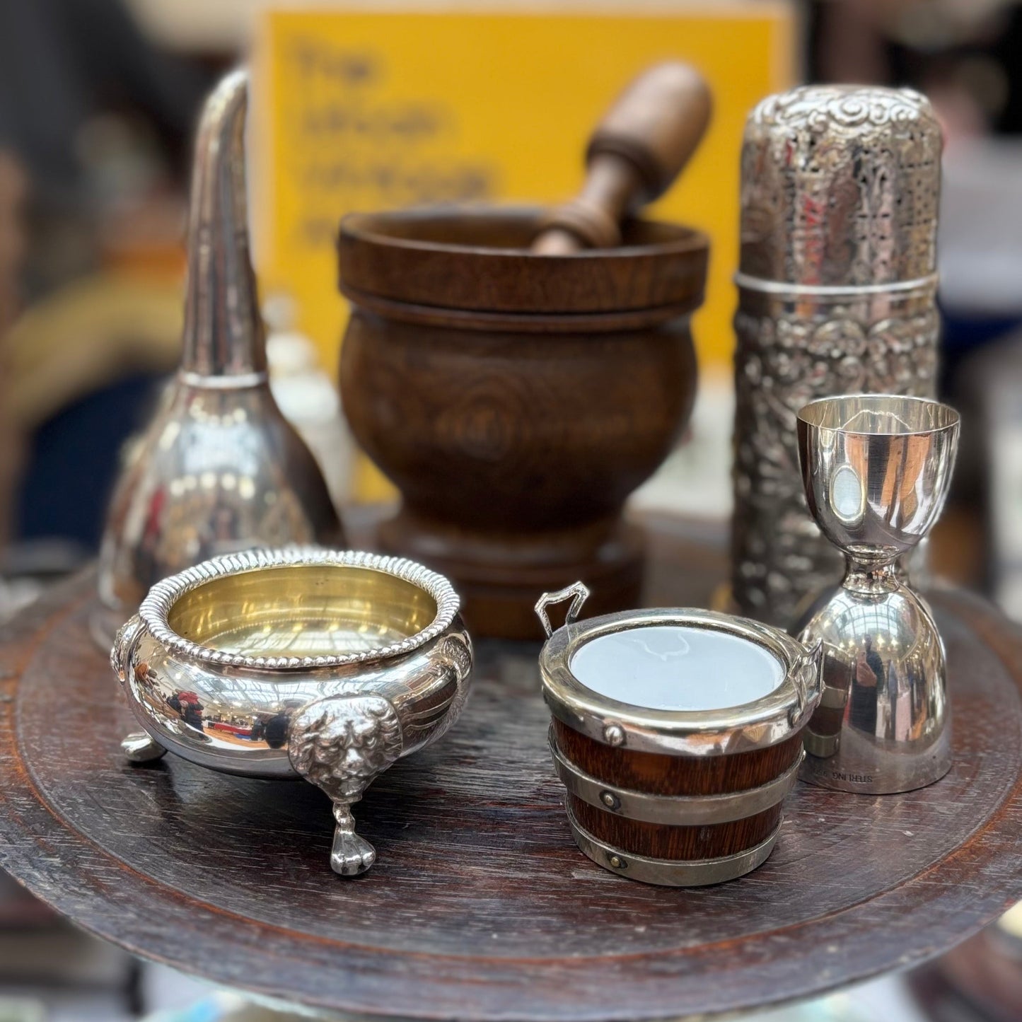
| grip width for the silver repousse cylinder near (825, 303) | 50 mm |
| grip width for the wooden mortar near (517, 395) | 107 mm |
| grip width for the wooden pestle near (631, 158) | 25 mm |
